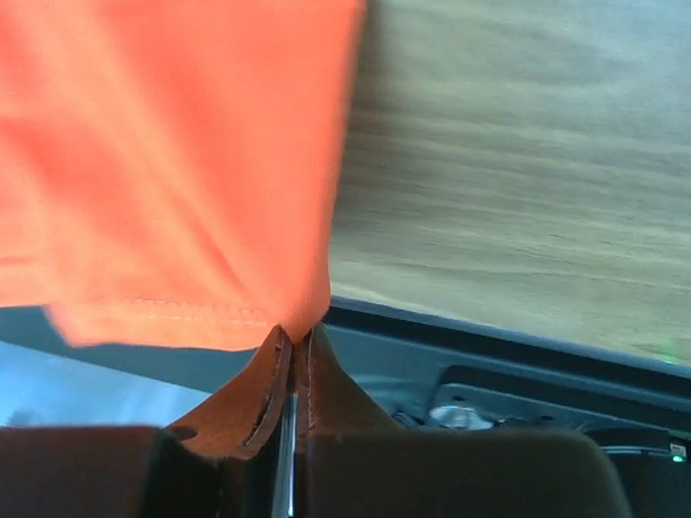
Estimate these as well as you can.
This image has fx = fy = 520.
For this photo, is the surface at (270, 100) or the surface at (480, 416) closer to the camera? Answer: surface at (270, 100)
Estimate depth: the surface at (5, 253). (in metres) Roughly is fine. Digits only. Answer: 0.20
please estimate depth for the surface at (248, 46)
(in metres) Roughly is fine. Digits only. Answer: 0.12
